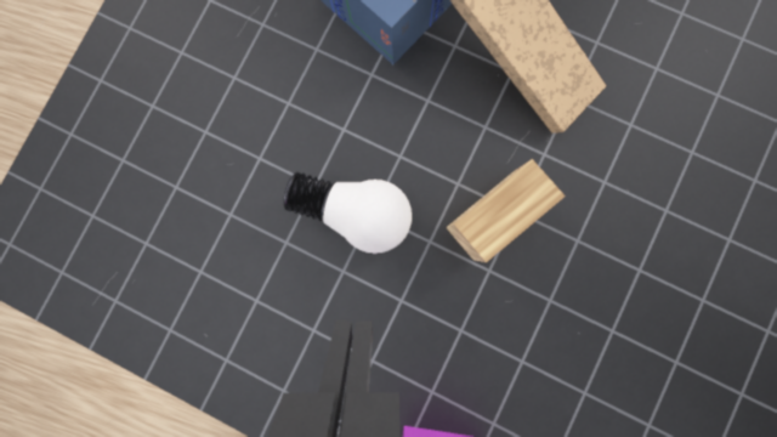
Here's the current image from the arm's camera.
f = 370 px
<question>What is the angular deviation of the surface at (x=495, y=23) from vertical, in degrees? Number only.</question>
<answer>69</answer>
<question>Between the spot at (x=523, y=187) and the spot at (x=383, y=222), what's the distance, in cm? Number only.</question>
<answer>8.3</answer>
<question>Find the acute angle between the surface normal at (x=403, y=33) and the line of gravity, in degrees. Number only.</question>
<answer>90</answer>
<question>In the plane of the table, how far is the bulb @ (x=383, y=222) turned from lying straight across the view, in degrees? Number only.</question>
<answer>17</answer>
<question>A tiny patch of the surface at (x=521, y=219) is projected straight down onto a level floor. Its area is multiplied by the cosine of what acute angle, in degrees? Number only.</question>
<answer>0</answer>
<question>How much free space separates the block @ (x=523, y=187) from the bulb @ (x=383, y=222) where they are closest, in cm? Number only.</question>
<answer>2.4</answer>
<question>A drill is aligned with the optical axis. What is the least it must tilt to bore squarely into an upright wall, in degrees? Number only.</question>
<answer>85</answer>
